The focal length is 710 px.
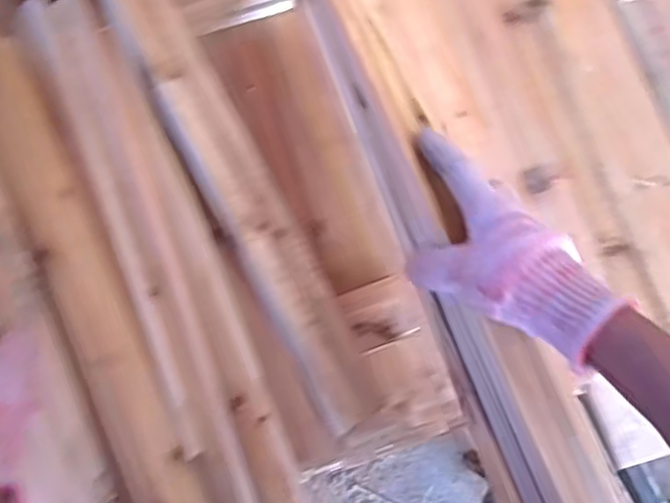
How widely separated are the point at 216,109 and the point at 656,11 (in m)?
0.43

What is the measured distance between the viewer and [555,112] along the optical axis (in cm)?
66.6

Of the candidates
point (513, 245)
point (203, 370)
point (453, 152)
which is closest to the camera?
point (513, 245)

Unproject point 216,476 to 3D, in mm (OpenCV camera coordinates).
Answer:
(-88, 165, 520)

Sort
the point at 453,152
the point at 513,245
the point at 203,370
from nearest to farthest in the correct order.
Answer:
the point at 513,245 → the point at 453,152 → the point at 203,370

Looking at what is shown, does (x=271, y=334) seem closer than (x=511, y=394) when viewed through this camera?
No

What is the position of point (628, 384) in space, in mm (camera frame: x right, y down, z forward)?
(167, 76, 420)

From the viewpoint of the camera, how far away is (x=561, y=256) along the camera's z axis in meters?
0.45

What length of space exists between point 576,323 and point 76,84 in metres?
0.44

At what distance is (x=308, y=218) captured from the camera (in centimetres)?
64.4

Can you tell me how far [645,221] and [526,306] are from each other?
10.54 inches

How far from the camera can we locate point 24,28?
59.4 centimetres

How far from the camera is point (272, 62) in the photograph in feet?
2.24

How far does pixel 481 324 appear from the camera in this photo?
0.47 meters

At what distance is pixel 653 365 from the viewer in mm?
414

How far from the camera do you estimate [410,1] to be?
0.70 metres

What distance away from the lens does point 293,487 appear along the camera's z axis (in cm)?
52.0

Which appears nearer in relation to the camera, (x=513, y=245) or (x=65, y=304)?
(x=513, y=245)

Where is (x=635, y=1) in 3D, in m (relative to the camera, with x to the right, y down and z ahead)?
(0.286, -0.240, 0.689)

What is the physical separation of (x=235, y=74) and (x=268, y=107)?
46mm

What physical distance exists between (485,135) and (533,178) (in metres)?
0.06

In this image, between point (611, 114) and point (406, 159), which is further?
point (611, 114)

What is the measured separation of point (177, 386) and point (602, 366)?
29.7cm
